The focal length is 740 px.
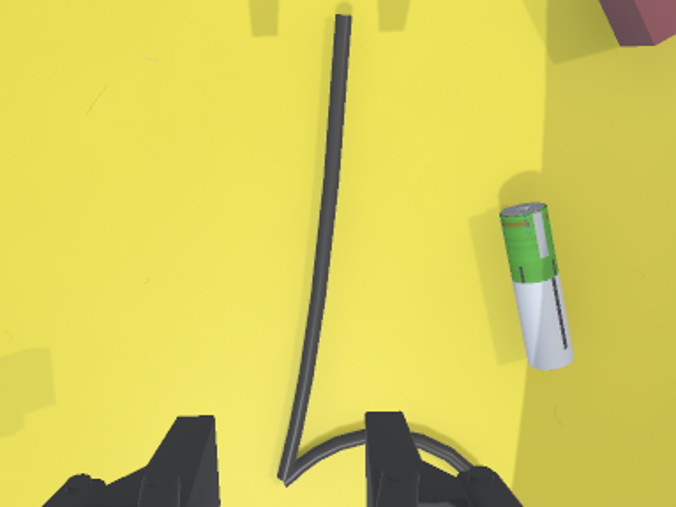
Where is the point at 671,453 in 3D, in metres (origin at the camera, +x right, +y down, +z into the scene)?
(0.146, 0.087, 0.330)

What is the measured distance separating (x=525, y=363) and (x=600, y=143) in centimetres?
9.6

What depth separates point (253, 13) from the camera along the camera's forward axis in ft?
0.911

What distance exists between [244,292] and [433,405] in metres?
0.094

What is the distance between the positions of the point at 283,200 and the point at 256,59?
2.20 inches

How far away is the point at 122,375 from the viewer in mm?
314

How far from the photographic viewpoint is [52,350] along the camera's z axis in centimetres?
31.1

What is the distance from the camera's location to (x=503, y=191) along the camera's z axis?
0.298 m

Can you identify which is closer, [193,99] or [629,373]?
[193,99]

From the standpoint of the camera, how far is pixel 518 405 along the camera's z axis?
322 mm

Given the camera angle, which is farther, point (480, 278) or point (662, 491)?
point (662, 491)

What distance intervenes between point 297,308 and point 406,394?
6.1 centimetres

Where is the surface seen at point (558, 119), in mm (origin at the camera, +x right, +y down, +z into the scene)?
(86, -53, 291)

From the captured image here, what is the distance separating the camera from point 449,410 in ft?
1.057

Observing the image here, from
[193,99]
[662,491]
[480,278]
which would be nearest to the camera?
[193,99]

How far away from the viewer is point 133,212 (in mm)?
296

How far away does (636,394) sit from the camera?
1.058 ft
